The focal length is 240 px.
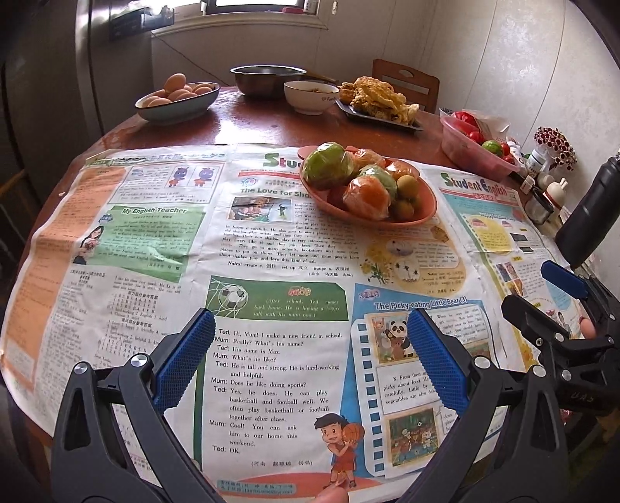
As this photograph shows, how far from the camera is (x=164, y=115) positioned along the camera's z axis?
32.5 centimetres

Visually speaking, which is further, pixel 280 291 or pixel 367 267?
pixel 367 267

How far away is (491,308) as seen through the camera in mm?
186

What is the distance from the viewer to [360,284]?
190 mm

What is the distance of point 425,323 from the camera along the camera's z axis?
88 mm

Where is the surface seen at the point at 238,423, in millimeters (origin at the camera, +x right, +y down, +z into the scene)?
(-42, 105, 110)

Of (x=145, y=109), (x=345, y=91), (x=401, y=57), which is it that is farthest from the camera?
(x=401, y=57)

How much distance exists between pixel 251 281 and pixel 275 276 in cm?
1.9

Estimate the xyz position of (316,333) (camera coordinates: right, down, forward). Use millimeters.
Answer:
(5, 59, 159)

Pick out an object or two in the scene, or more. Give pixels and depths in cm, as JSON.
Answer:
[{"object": "newspaper-covered desk", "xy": [248, 128], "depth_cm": 36.0}, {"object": "fruit plate", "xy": [422, 217], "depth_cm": 23.5}]

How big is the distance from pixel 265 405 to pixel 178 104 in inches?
17.64

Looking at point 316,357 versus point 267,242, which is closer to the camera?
point 316,357

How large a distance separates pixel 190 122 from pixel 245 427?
0.47 m

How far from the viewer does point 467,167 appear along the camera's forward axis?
1.228ft

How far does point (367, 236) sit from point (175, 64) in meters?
1.30

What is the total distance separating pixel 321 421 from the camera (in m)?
0.12

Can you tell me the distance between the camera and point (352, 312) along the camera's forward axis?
173mm

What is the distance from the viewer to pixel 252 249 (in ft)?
0.65
